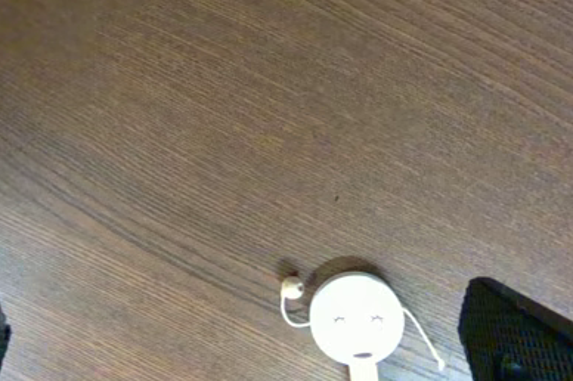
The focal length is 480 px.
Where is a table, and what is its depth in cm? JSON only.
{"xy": [206, 46], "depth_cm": 26.3}
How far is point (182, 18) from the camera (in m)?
0.263
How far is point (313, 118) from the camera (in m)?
0.263
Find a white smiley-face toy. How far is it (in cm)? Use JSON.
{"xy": [358, 316], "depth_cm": 25.9}
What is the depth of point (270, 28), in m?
0.260
